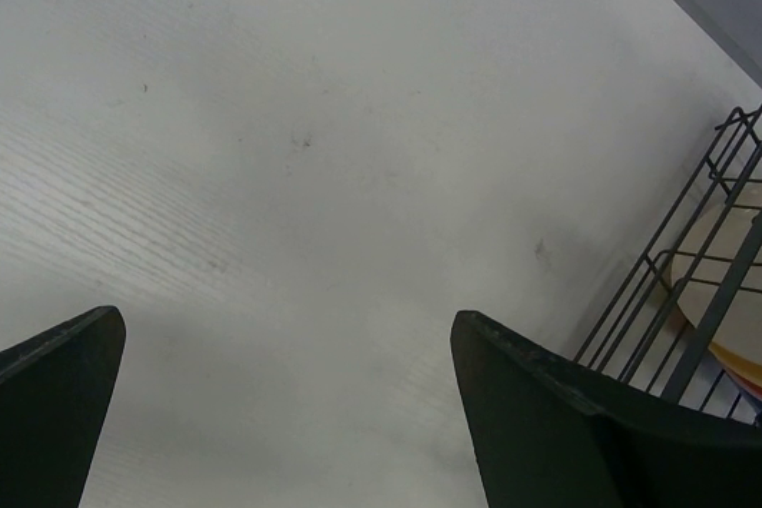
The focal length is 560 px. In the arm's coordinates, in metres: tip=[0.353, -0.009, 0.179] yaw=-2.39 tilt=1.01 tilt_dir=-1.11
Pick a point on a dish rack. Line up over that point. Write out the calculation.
Dish rack: at (686, 291)
Spot straight below the gripper: (172, 305)
Gap right in the picture: about 0.382 m
Gap up in the picture: about 0.010 m
Picture right, in the arm's axes = (cos(yaw), sin(yaw)) = (cos(-2.39), sin(-2.39)) = (-0.731, -0.683)
Picture up, in the arm's axes = (-sin(yaw), cos(yaw)) = (0.683, -0.731)
Move = gap right * picture right + gap up * picture up = 0.382 * (-0.731, -0.683) + 0.010 * (0.683, -0.731) = (-0.272, -0.268) m
Target = tip + move = (0.353, -0.009) + (-0.272, -0.268) = (0.081, -0.277) m
Length of the move = sqrt((-0.272)^2 + (-0.268)^2) = 0.382 m
Lined up to begin with (within 0.02 m)? 0.382 >= 0.02, so no
